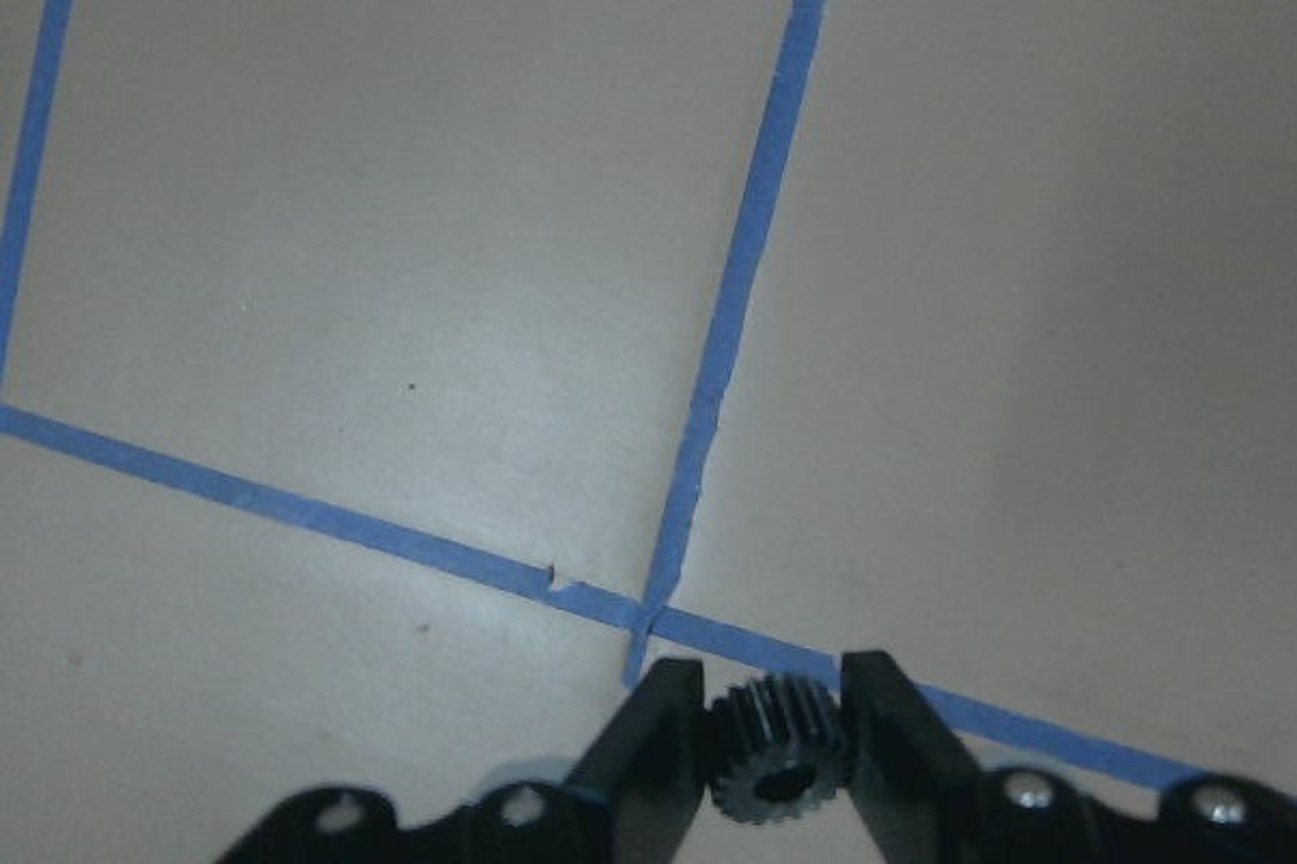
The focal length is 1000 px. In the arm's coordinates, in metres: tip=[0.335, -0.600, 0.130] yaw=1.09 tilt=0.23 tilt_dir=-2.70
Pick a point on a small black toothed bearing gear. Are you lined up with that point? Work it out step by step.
Small black toothed bearing gear: pixel (770, 753)
Going straight down, the gripper lands at: (820, 553)
Error right in the picture ~ 0.004 m
Error up in the picture ~ 0.004 m
Picture right, in the arm's axes = (cos(yaw), sin(yaw)) = (cos(1.09), sin(1.09)) = (0.462, 0.887)
Picture up, in the arm's axes = (-sin(yaw), cos(yaw)) = (-0.887, 0.462)
Move = error right * picture right + error up * picture up = 0.004 * (0.462, 0.887) + 0.004 * (-0.887, 0.462) = (-0.002, 0.005) m
New position = tip + move = (0.335, -0.600) + (-0.002, 0.005) = (0.333, -0.595) m
Length of the move = sqrt((-0.002)**2 + 0.005**2) = 0.005 m
Lined up (within 0.02 m)? 0.005 < 0.02, so yes
